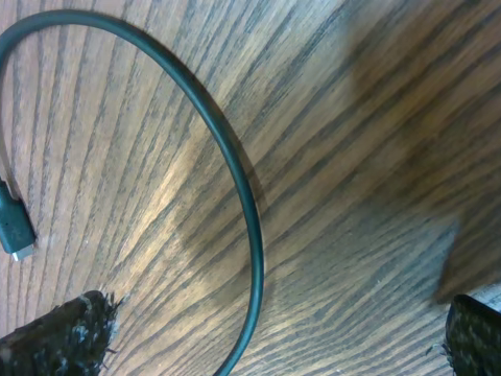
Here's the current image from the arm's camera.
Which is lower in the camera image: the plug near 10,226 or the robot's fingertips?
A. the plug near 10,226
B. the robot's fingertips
B
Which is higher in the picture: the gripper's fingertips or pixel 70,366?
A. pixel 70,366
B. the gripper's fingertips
B
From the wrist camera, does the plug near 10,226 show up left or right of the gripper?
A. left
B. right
A
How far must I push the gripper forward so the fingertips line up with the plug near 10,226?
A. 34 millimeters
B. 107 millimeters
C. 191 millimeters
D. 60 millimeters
D
